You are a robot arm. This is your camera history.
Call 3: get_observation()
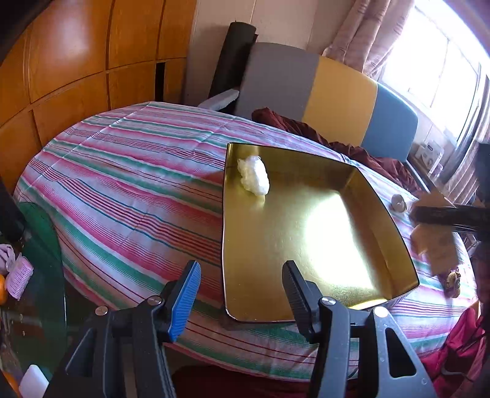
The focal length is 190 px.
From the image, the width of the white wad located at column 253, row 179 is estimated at 4.2 cm.
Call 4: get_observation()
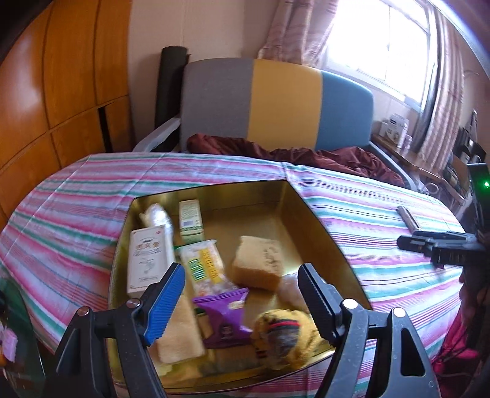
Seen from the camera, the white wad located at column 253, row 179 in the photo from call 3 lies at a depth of 27.7 cm.
